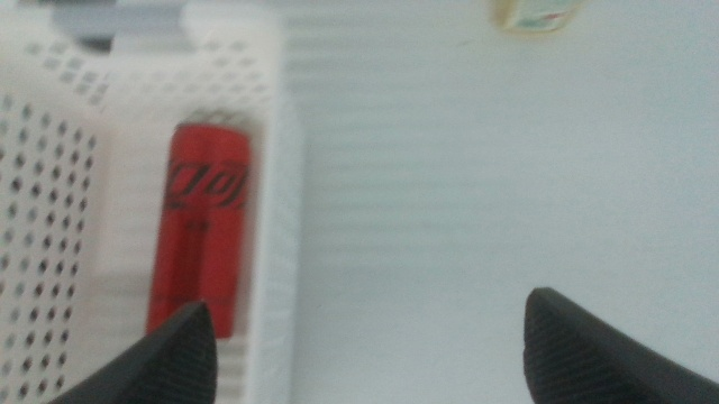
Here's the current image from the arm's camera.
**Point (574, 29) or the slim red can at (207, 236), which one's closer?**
the slim red can at (207, 236)

